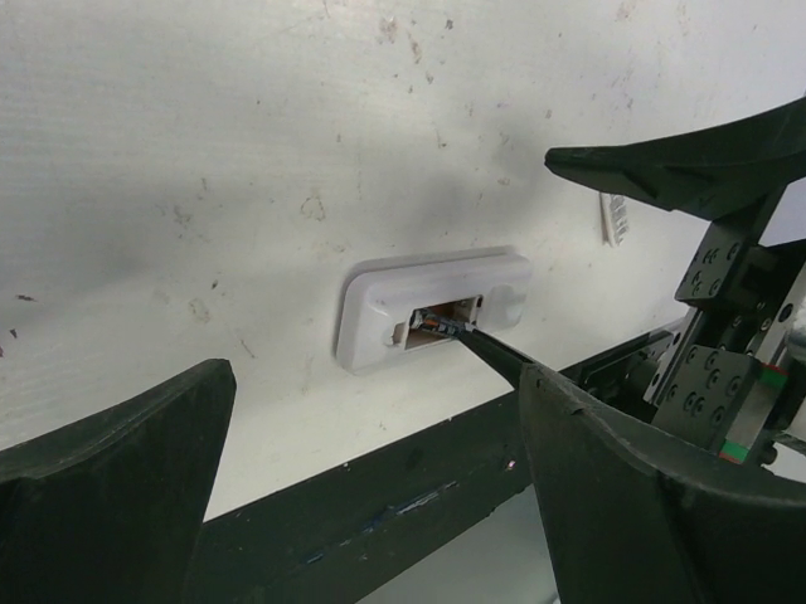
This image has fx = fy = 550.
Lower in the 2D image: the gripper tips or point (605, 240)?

the gripper tips

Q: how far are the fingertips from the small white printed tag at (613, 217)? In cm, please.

30.0 centimeters

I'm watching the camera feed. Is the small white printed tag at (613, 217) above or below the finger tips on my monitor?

above

